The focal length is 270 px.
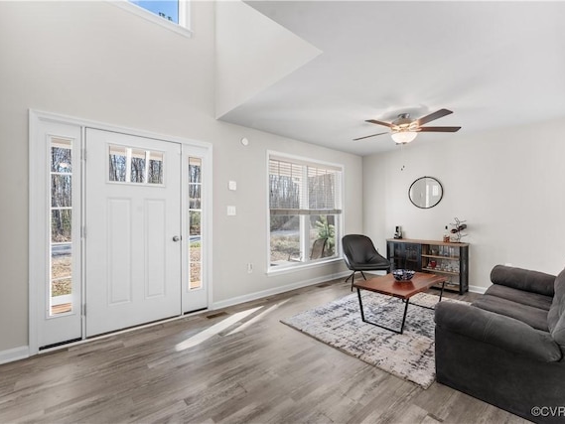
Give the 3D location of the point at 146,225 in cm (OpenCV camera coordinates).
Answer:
(-154, 16, 307)

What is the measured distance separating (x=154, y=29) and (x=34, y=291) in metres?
3.03

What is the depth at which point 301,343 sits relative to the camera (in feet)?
8.74

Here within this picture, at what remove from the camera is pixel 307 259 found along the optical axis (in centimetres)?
488

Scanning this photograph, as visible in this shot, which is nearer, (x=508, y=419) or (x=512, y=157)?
(x=508, y=419)

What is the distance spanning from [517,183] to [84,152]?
5481mm

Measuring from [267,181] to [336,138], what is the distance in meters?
1.39

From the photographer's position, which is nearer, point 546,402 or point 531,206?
point 546,402

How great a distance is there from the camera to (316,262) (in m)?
4.95

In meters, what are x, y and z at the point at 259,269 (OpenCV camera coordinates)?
(-0.34, 0.86, 4.08)

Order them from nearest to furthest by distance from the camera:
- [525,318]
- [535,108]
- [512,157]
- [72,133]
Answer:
[525,318] < [72,133] < [535,108] < [512,157]

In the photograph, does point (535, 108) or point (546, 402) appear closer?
point (546, 402)

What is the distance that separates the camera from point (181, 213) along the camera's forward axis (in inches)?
131

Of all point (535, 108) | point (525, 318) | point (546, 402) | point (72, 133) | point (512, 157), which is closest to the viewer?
point (546, 402)

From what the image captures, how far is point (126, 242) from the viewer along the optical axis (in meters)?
2.94

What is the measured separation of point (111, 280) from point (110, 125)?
162cm

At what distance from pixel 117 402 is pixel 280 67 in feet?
9.73

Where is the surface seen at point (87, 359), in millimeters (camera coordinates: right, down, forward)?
(-1682, 1277, 2333)

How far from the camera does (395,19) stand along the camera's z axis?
6.07 feet

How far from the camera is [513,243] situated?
13.3ft

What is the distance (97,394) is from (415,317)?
3.17m

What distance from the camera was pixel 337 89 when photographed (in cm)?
284

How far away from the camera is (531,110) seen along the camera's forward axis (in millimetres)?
3431
